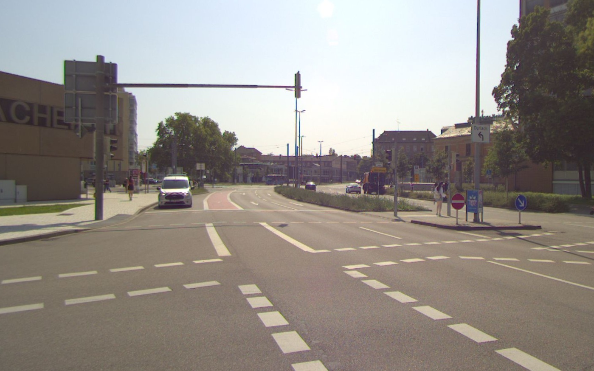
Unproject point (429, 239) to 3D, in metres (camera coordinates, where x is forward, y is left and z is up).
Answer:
(10.70, -3.47, -1.37)

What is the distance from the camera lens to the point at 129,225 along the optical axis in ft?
44.9

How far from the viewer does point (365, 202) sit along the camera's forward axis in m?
23.8

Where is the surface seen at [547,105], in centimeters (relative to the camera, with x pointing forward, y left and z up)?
(3093, -1956, 601)

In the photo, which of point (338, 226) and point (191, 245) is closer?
point (191, 245)

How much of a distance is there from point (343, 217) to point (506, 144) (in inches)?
807

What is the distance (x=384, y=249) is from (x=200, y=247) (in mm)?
3998

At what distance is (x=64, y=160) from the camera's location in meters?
30.1

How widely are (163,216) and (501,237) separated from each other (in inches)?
490

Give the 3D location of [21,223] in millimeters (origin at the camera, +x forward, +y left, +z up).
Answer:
(13832, 8478, -1111)

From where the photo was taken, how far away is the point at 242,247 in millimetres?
8972

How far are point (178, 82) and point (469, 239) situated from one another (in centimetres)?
1285

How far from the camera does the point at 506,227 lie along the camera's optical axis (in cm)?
1429

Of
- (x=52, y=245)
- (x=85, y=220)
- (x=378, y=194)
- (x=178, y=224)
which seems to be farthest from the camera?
(x=378, y=194)

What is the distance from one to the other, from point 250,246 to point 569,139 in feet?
97.1

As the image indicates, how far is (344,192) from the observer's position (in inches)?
998

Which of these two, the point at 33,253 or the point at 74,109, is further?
the point at 74,109

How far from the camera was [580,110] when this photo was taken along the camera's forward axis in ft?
92.8

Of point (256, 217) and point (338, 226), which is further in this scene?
point (256, 217)

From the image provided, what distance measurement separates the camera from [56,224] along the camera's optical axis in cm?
1353

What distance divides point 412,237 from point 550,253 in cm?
336

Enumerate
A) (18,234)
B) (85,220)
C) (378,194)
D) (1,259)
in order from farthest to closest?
(378,194) → (85,220) → (18,234) → (1,259)

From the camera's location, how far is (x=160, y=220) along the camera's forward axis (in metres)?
14.9
